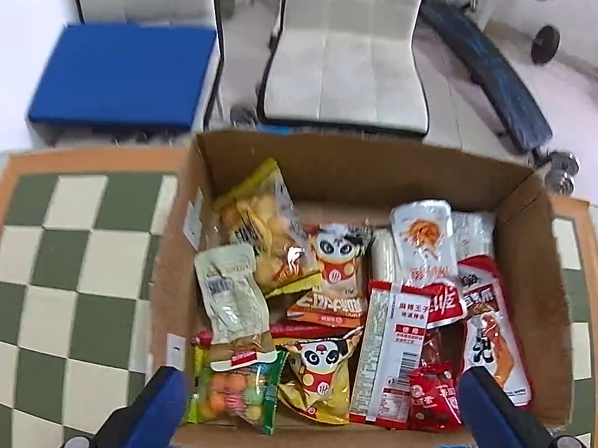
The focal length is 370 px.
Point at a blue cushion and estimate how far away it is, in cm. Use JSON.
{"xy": [114, 75], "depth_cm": 65.3}
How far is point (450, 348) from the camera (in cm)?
32.5
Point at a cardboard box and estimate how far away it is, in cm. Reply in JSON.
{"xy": [336, 177], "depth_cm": 34.3}
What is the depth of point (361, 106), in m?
0.812
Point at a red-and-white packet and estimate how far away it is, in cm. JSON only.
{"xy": [395, 328], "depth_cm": 31.2}
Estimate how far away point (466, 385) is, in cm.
10.4
